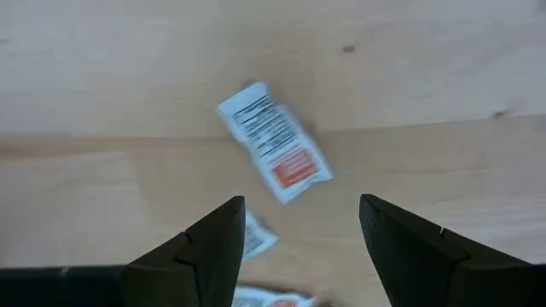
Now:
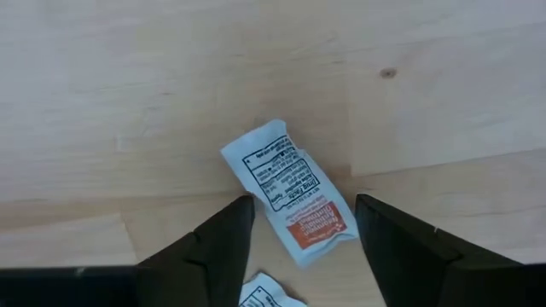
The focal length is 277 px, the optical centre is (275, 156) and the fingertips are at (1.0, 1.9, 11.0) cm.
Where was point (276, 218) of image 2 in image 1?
[260, 163]
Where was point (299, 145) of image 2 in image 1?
[279, 101]
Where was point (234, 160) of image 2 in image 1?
[226, 115]
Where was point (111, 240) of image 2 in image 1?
[116, 174]
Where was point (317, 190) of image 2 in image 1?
[293, 140]
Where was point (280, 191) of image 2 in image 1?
[263, 140]
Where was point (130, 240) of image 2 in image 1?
[133, 174]
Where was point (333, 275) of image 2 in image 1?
[304, 212]
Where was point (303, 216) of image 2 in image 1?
[282, 160]
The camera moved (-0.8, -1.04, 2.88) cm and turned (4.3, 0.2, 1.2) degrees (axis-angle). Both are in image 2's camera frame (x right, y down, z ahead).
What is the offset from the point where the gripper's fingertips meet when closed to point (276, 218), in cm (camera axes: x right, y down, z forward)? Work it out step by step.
Match in image 1: (260, 163)
Lens distortion: small
Corrected for the turn = (260, 163) rotated by (-4.3, -0.2, -1.2) degrees = (259, 184)
Parallax in y = 184 - 218 = -34 px
Pixels from centre = 184 - 156 = 28 px
Depth = (focal length · move down - pixels from centre · move ahead) / parallax = (277 · (-1.04) - 28 · 2.88) / (-34) = (-288.08 - 80.64) / (-34) = -368.72 / (-34) = 10.8 cm
Right of the camera = (x - centre x) · depth / focal length = (276 - 275) · 10.8 / 277 = 0.0 cm
Down from the camera = (y - centre y) · depth / focal length = (218 - 156) · 10.8 / 277 = 2.4 cm
From the fingertips = (right, down, depth) - fingertips = (0.0, 2.4, 10.8) - (1.0, 1.9, 11.0) = (-1.0, 0.5, -0.2) cm
Between the fingers? yes
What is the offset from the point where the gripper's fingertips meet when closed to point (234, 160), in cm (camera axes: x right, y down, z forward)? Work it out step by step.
Match in image 1: (226, 115)
Lens distortion: small
Corrected for the turn = (226, 115) rotated by (-4.3, -0.2, -1.2) degrees = (225, 137)
Parallax in y = 137 - 160 = -23 px
Pixels from centre = 137 - 156 = -19 px
Depth = (focal length · move down - pixels from centre · move ahead) / parallax = (277 · (-1.04) - (-19) · 2.88) / (-23) = (-288.08 - (-54.72)) / (-23) = -233.36 / (-23) = 10.1 cm
Right of the camera = (x - centre x) · depth / focal length = (234 - 275) · 10.1 / 277 = -1.5 cm
Down from the camera = (y - centre y) · depth / focal length = (160 - 156) · 10.1 / 277 = 0.1 cm
From the fingertips = (right, down, depth) - fingertips = (-1.5, 0.1, 10.1) - (1.0, 1.9, 11.0) = (-2.5, -1.8, -0.9) cm
Between the fingers? no
